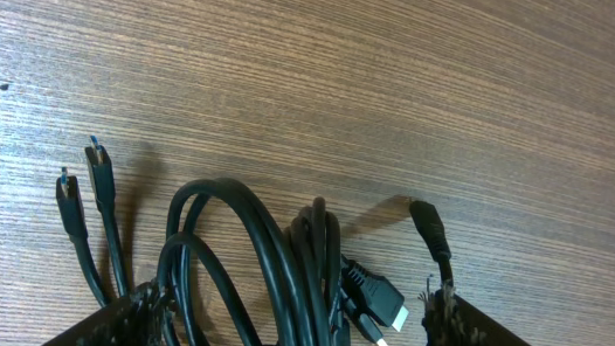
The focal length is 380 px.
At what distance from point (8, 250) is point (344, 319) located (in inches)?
6.74

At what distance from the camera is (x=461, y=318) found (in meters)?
0.08

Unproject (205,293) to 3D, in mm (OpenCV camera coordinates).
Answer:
(-54, 63, 198)

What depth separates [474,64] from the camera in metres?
0.24

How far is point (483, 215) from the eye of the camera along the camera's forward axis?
24.4 cm

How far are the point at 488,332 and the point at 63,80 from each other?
202 mm

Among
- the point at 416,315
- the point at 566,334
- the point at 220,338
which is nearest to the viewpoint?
the point at 220,338

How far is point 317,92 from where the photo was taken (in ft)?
0.70

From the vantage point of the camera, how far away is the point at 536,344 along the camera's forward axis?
0.26 m

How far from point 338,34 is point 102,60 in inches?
4.98

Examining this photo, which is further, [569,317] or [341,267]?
[569,317]

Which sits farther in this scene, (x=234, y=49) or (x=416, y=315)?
(x=416, y=315)

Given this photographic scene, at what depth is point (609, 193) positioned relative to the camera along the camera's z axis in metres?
0.27

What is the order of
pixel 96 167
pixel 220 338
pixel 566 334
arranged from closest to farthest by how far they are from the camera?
1. pixel 96 167
2. pixel 220 338
3. pixel 566 334

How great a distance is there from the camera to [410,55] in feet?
0.76

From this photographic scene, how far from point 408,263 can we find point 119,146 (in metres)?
0.17

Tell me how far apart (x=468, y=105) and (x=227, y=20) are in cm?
15.5

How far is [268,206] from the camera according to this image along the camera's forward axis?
0.680 ft

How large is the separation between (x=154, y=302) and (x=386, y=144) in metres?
0.17

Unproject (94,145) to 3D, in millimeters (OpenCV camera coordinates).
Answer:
(-104, -13, 183)

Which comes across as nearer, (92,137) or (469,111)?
(92,137)

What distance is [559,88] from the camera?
0.26 meters

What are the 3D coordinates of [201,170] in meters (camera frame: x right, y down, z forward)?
(-0.055, -0.002, 0.198)
